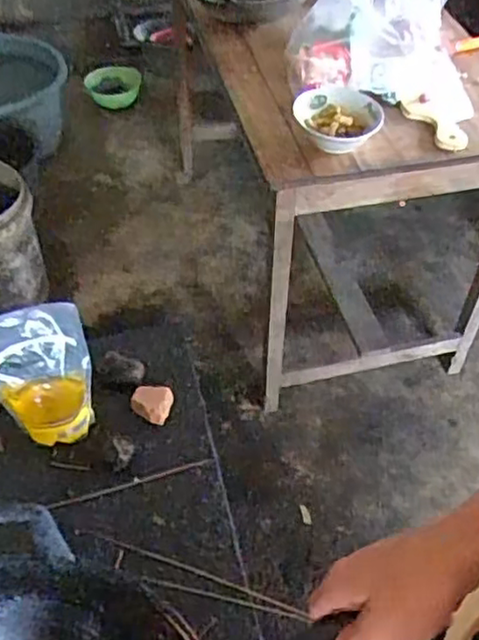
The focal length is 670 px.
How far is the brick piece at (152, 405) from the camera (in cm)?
112.7
